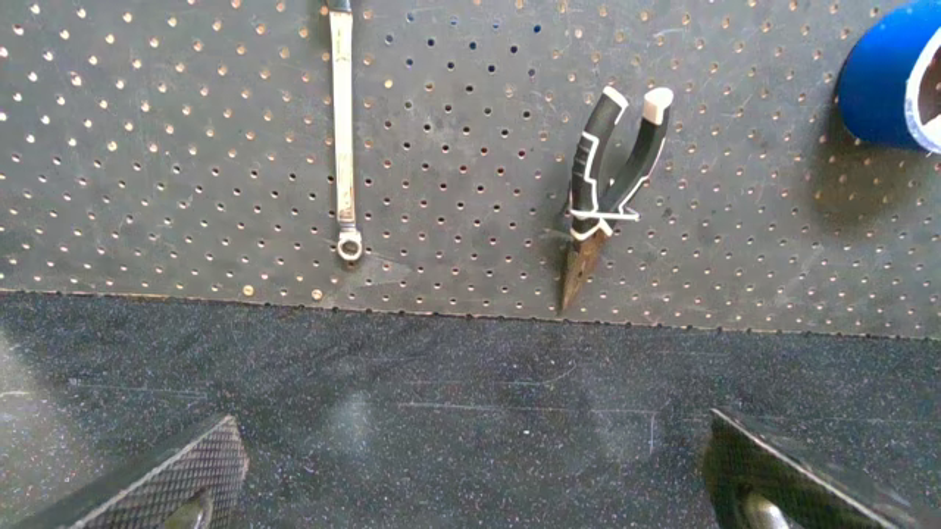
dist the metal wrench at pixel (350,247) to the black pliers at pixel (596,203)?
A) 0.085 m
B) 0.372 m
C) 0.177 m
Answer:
C
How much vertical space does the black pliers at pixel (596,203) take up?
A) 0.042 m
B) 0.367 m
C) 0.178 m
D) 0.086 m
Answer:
C
